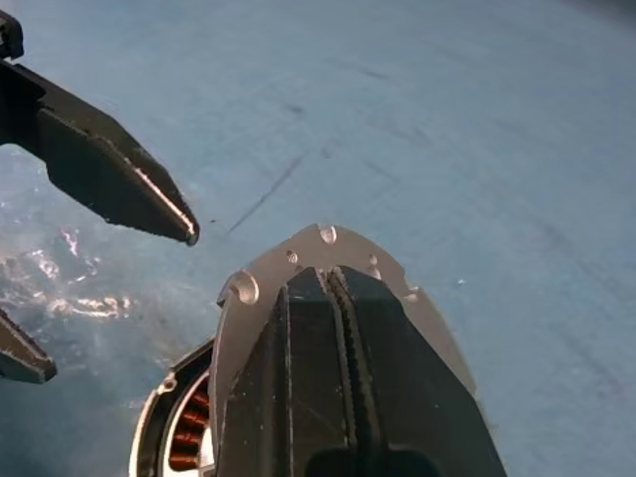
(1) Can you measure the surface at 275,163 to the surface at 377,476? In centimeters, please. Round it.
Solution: 25 cm
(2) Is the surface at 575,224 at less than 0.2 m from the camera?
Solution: No
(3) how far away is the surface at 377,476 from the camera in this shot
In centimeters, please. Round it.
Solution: 6 cm
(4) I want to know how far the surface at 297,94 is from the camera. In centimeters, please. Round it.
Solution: 35 cm
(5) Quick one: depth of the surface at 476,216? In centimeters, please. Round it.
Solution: 28 cm
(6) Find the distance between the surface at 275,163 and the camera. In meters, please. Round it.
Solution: 0.30 m
